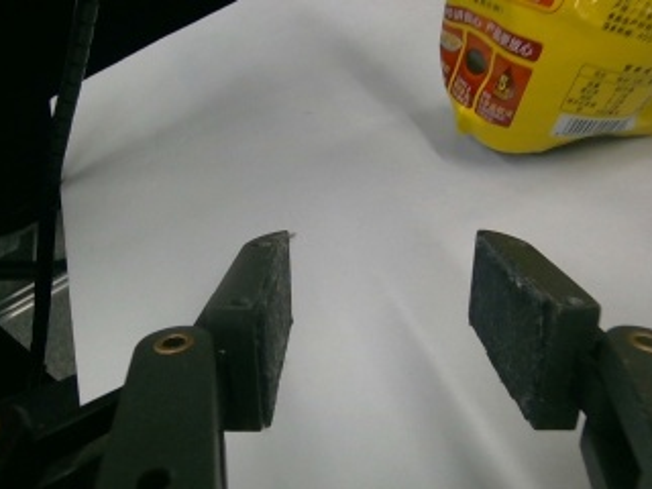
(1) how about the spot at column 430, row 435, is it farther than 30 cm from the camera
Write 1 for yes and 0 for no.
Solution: 0
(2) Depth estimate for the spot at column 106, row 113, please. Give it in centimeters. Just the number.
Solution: 33.3
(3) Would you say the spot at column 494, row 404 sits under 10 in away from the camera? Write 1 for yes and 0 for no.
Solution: 1
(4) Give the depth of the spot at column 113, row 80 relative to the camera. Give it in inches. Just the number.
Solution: 14.1
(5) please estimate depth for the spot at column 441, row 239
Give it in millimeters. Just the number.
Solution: 185
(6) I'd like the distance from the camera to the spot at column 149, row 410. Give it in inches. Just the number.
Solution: 2.2
